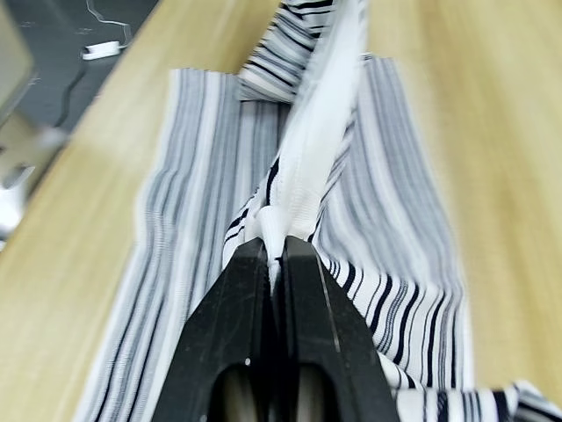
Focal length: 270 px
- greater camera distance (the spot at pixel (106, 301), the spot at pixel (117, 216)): The spot at pixel (117, 216)
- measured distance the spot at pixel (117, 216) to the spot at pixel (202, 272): 8 cm
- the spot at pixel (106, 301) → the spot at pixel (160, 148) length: 13 cm
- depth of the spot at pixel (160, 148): 23 cm
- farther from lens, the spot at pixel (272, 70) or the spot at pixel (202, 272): The spot at pixel (272, 70)
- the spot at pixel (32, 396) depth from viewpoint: 15 cm
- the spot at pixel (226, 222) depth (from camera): 19 cm
